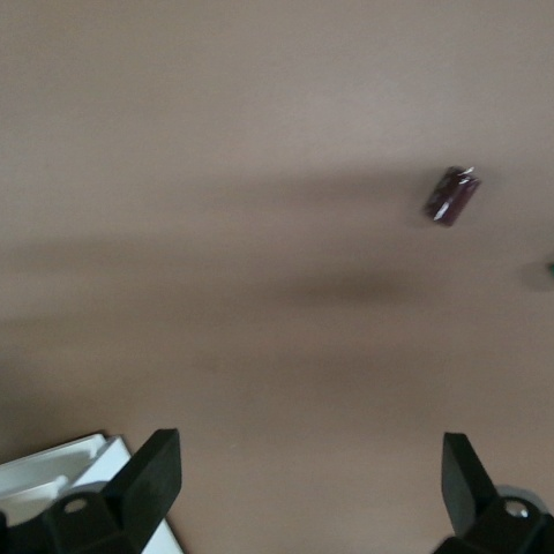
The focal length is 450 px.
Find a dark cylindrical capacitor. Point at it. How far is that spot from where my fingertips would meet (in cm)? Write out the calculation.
Where the fingertips would meet: pixel (315, 441), depth ~ 16.4 cm
Dark cylindrical capacitor: pixel (458, 185), depth ~ 40.7 cm
Ahead = object depth - fingertip depth = 40.7 - 16.4 = 24.3 cm
Right of the fingertips ~ 11.5 cm
Down from the fingertips ~ -14.5 cm
Total distance = sqrt(ahead**2 + right**2 + down**2) = sqrt(24.3**2 + 11.5**2 + (-14.5)**2) = 30.5 cm
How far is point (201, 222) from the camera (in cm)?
45.7
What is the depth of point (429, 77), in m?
0.40
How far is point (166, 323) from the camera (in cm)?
49.3
